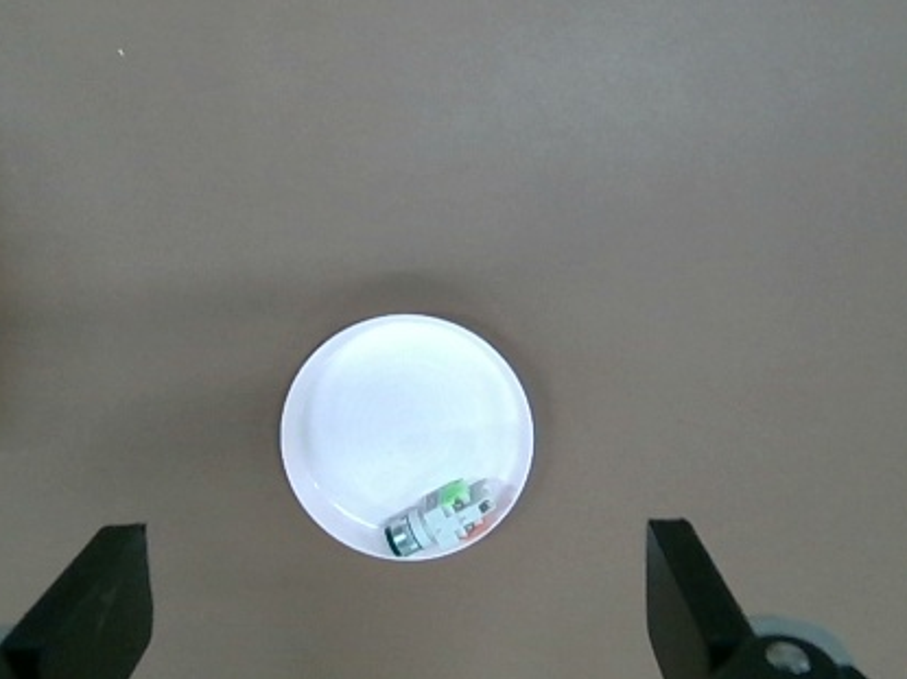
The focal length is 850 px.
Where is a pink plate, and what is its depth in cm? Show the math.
Position in the image: (405, 424)
Endpoints: (280, 437), (534, 437)
Span in pixels = 534 - 280 = 254 px
True span ≈ 18.6 cm
Depth = focal length * true span / span in pixels = 850 * 18.6 / 254 = 62.2 cm
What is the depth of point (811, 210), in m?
0.614
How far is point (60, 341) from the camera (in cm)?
63.1
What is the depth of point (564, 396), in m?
0.629
